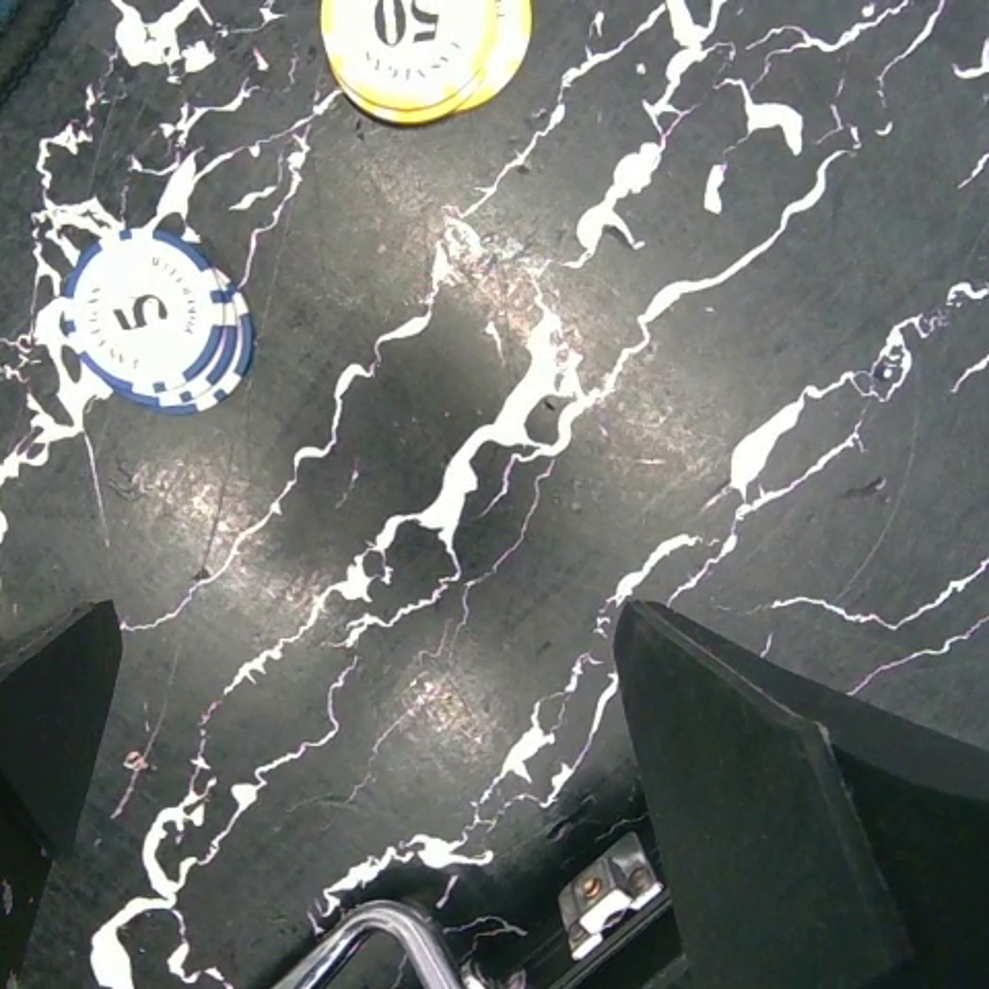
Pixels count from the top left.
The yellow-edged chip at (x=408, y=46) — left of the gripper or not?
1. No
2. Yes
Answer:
1
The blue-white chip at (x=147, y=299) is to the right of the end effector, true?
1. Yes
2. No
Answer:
2
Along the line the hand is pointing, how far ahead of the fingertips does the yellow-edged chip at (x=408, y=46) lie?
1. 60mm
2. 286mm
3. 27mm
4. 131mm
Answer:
4
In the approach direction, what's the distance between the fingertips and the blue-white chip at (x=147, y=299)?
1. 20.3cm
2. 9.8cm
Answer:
2
